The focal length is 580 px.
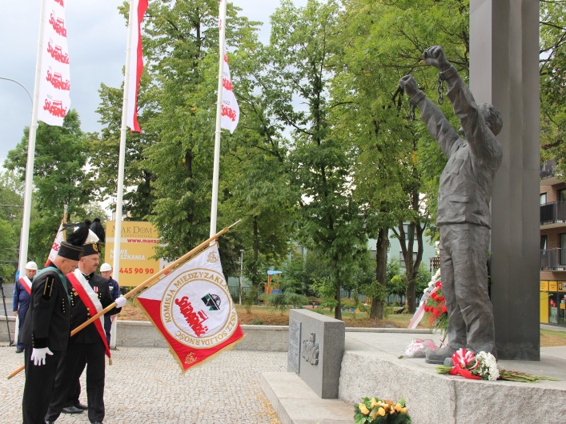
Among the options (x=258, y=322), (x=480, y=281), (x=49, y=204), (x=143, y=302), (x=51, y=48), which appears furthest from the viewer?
(x=49, y=204)

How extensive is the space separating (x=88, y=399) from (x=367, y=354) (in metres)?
3.40

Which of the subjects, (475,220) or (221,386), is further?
(221,386)

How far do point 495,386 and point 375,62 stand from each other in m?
12.4

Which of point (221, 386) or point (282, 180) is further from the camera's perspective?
point (282, 180)

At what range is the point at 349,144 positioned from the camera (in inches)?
726

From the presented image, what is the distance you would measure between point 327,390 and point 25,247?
366 inches

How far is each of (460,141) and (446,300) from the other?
5.90 feet

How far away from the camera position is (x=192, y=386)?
9.86 m

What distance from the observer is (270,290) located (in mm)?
38149

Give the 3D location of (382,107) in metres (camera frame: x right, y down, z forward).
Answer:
(3.01, -3.16, 17.45)

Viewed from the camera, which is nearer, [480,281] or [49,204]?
[480,281]

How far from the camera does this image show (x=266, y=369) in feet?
39.4

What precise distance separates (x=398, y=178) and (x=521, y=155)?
36.7 ft

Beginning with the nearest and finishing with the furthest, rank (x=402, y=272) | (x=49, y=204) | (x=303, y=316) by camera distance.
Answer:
1. (x=303, y=316)
2. (x=49, y=204)
3. (x=402, y=272)

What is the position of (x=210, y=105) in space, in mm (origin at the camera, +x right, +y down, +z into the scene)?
(-2242, -3325, 17868)

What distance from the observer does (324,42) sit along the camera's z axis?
694 inches

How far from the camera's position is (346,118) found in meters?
18.8

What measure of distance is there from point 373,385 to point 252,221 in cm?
2012

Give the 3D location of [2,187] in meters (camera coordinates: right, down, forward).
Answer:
(-38.97, -3.39, 79.35)

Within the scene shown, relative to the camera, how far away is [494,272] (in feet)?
23.5

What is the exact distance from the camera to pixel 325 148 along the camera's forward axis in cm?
1701

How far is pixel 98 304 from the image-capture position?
6.83 meters
